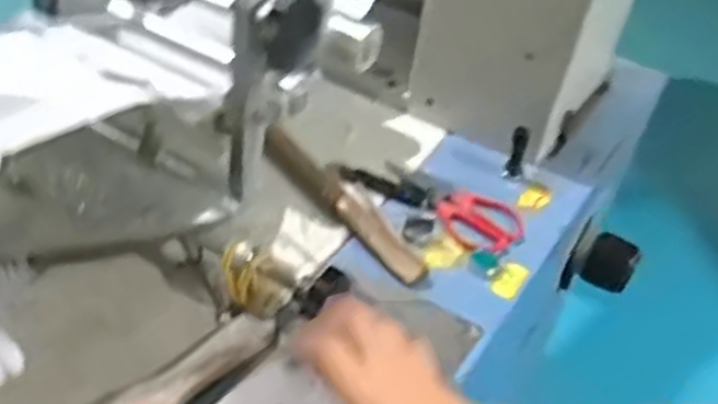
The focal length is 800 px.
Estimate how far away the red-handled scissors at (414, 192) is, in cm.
81.1
